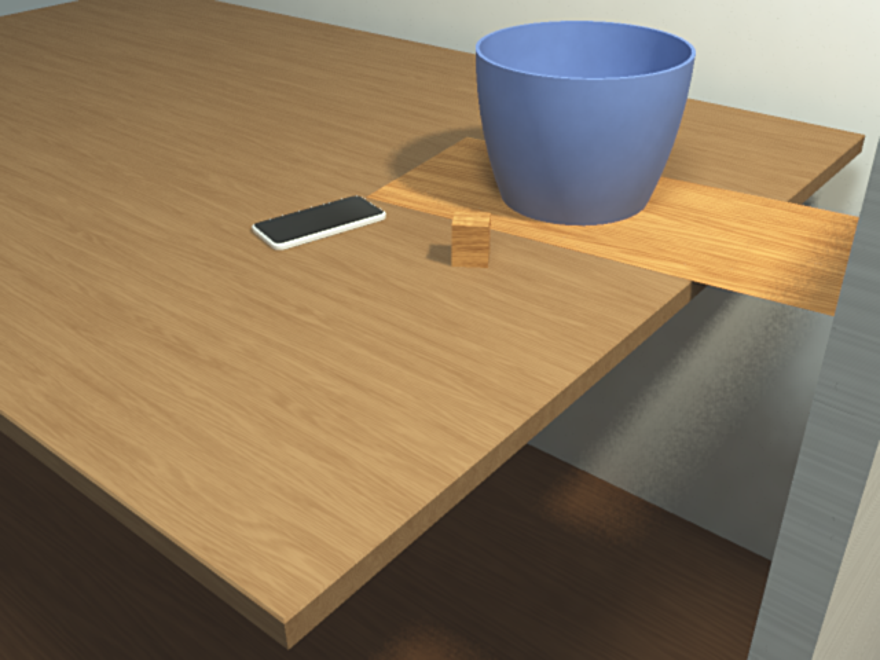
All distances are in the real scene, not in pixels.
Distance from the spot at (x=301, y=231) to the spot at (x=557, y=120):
32.2 cm
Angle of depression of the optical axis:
32°
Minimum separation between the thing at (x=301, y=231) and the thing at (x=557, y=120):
14.5 cm
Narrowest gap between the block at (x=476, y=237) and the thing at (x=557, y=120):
8.7 cm
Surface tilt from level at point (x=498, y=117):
83°
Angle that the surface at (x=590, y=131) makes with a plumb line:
7°
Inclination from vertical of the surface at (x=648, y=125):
7°
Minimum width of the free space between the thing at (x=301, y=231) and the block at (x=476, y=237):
12.2 cm
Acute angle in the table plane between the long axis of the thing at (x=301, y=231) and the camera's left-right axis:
35°
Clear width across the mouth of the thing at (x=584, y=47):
24.8 cm
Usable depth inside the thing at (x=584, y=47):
18.3 cm
